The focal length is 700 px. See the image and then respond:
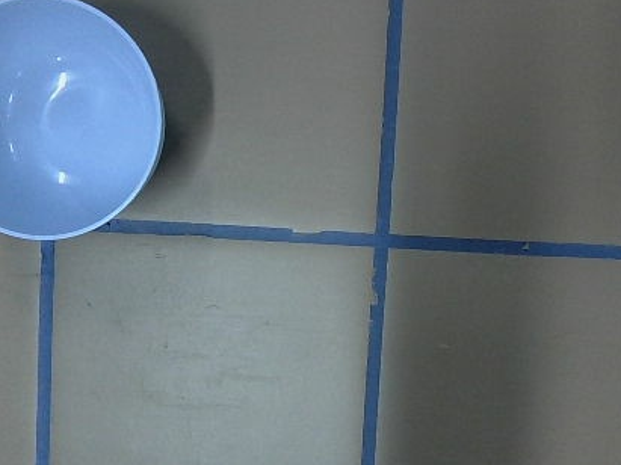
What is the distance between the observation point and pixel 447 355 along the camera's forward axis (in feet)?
1.634

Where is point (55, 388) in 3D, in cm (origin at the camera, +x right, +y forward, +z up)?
(-18.7, 52.1, -11.5)

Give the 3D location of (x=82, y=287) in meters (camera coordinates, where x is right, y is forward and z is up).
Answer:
(-0.164, 0.513, -0.040)

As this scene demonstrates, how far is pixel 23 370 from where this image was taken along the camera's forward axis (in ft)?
1.709

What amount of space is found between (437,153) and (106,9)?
252 millimetres

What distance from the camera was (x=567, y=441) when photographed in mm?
497

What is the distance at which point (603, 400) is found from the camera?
0.492m

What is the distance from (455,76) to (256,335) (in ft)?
0.761

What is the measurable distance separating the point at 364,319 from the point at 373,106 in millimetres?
151

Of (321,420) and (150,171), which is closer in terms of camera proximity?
(150,171)

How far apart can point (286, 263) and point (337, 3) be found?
0.185 metres

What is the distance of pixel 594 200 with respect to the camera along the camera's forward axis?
481mm

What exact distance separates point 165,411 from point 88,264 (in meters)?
0.120

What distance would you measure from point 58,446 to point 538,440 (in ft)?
1.155

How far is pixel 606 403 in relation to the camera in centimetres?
49.2

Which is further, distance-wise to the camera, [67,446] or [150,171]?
[67,446]

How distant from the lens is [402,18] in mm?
481

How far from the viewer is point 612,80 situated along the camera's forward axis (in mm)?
473

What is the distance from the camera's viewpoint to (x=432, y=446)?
50.5 centimetres

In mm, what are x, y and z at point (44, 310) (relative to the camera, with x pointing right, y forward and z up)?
(-193, 517, -57)
